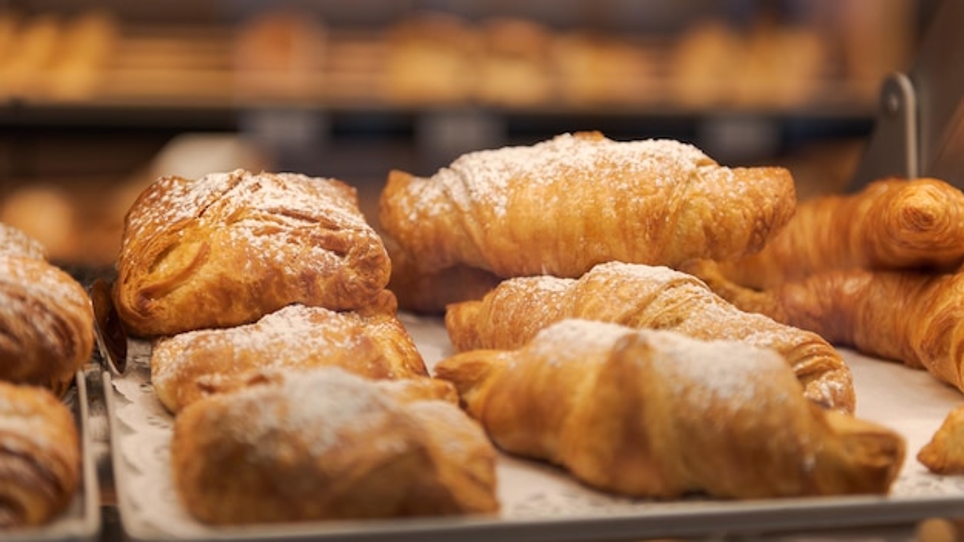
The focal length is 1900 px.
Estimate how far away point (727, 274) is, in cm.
85.4
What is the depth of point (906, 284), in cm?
82.1
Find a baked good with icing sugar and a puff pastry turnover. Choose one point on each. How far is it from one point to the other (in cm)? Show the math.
Baked good with icing sugar: at (670, 418), depth ~ 62.1 cm
Puff pastry turnover: at (331, 451), depth ~ 59.0 cm
Offset across the image ~ 10.9 cm
Depth offset = 62.1 - 59.0 = 3.1 cm
Distance = sqrt(offset across the image**2 + depth offset**2) = sqrt(10.9**2 + 3.1**2) = 11.3 cm
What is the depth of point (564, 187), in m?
0.803
